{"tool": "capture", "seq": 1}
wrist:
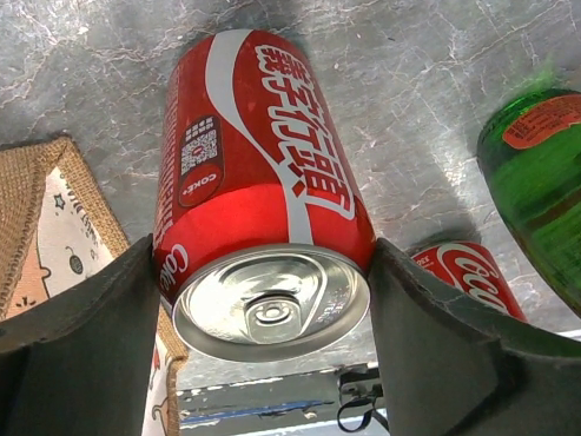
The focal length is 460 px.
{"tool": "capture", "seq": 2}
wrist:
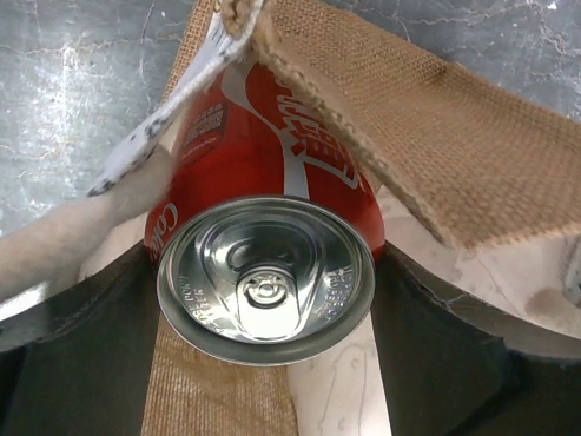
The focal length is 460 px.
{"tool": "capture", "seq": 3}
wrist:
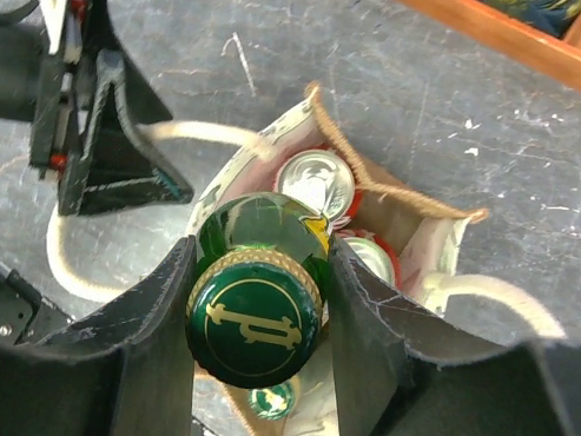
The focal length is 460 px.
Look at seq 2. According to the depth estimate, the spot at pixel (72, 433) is 0.08 m from the camera.
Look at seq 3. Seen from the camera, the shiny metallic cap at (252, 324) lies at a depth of 0.11 m.
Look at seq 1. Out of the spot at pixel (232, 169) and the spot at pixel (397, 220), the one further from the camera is the spot at pixel (397, 220).
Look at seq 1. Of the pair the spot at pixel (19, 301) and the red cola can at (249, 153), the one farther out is the spot at pixel (19, 301).
